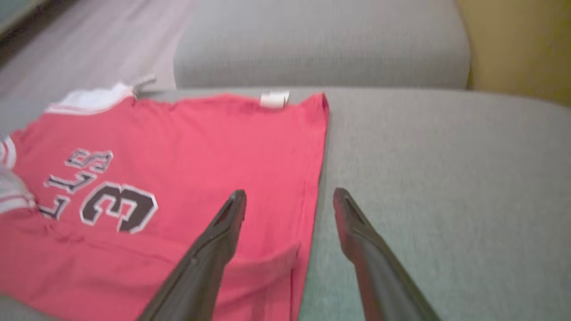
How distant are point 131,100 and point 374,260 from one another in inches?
13.44

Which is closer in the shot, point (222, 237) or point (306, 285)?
point (222, 237)

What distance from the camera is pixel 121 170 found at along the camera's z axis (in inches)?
8.69

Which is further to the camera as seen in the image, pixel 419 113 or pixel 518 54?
pixel 518 54

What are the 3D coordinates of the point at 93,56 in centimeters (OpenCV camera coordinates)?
(-105.0, -66.6, 115.4)

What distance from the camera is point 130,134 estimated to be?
251mm

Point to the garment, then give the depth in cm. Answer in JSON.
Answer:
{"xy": [201, 133], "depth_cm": 23.8}

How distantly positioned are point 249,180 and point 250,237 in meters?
0.052

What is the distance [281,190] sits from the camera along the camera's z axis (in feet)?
0.599

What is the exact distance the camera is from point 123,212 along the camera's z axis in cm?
19.4

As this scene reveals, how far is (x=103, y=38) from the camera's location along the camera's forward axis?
49.20 inches

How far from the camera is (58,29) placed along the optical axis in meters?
1.455

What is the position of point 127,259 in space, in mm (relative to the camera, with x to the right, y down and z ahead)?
(-124, 64, 170)

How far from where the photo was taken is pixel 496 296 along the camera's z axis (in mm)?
140

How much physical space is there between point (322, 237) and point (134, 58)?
4.468 feet

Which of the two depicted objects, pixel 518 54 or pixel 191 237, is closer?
pixel 191 237

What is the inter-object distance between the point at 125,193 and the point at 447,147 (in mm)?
307

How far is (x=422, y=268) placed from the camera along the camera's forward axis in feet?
0.500
